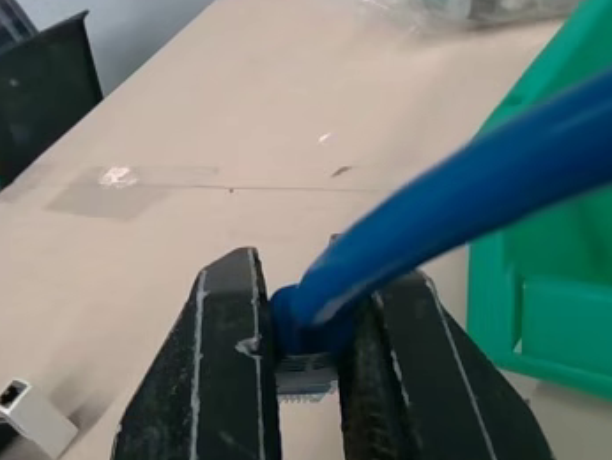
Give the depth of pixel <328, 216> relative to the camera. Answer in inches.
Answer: 13.8 inches
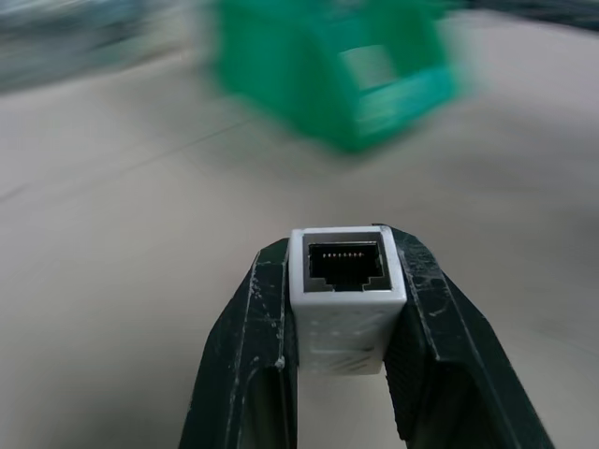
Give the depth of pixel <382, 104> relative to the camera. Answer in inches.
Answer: 9.2 inches
